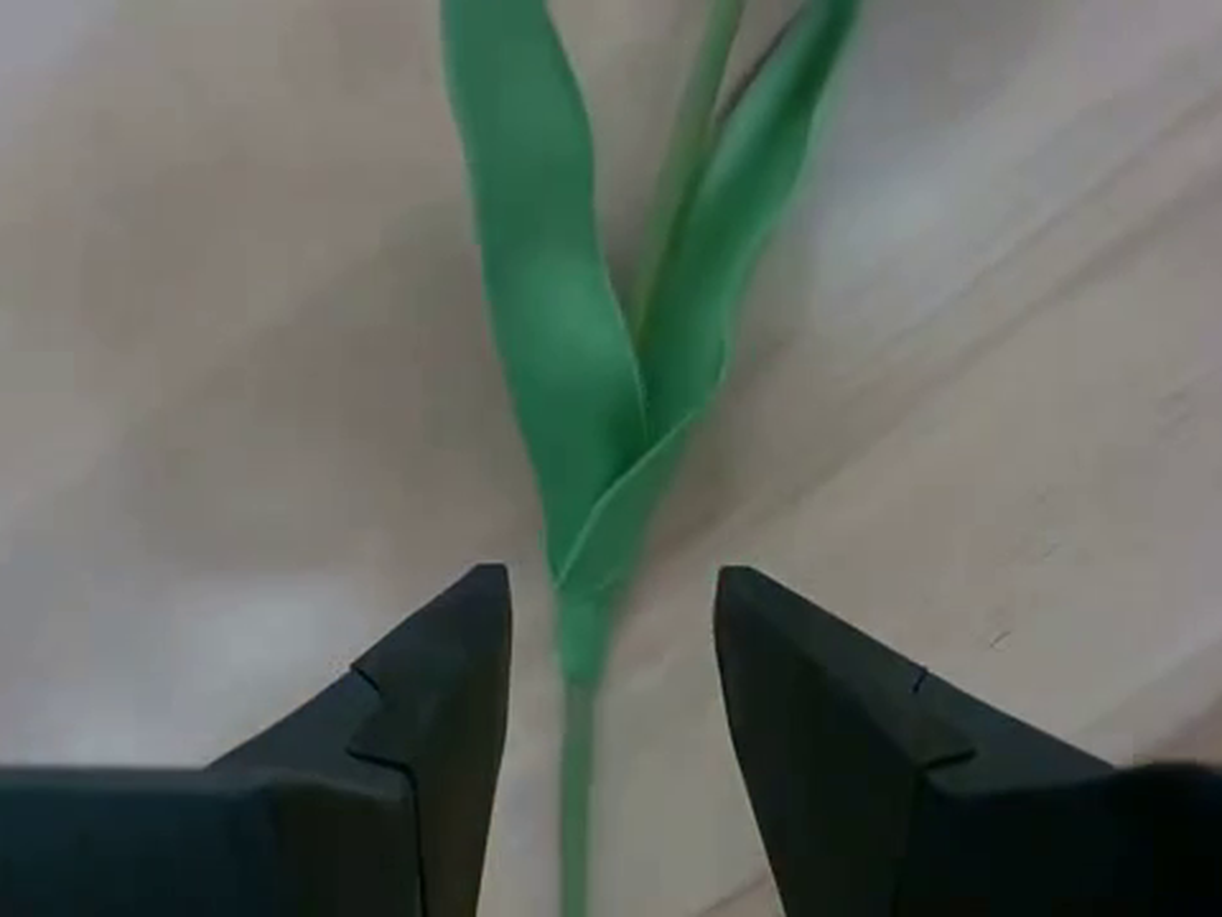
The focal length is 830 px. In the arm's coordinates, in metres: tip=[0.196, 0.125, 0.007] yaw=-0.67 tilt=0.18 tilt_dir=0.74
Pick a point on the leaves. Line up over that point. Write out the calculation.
Leaves: at (604, 332)
Where the gripper would land: (609, 566)
Gap right in the picture ≈ -0.001 m
Gap up in the picture ≈ 0.036 m
Picture right, in the arm's axes = (cos(yaw), sin(yaw)) = (cos(-0.67), sin(-0.67)) = (0.784, -0.621)
Picture up, in the arm's axes = (-sin(yaw), cos(yaw)) = (0.621, 0.784)
Move = gap right × picture right + gap up × picture up = -0.001 × (0.784, -0.621) + 0.036 × (0.621, 0.784) = (0.022, 0.029) m
New position = tip + move = (0.196, 0.125) + (0.022, 0.029) = (0.218, 0.154) m
Distance to move = √(0.022² + 0.029²) = 0.036 m
Lined up already (within 0.02 m)? 0.036 ≥ 0.02, so no
